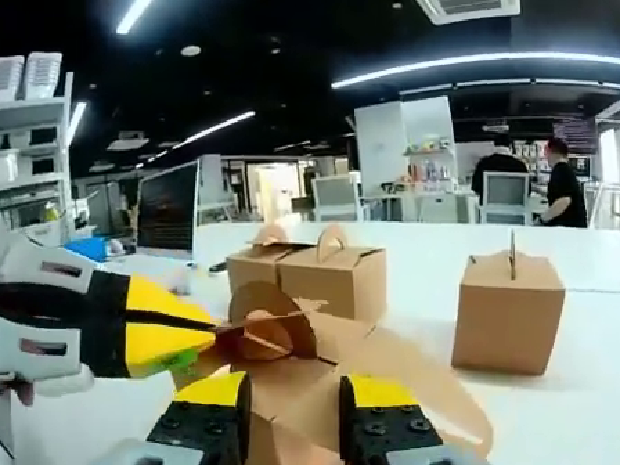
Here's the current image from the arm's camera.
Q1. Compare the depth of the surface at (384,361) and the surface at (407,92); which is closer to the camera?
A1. The surface at (384,361) is closer.

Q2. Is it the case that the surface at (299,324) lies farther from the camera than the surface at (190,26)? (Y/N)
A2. N

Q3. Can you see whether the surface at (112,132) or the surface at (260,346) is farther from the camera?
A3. That's the surface at (112,132).

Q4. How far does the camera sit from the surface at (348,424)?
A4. It's 0.078 meters away.

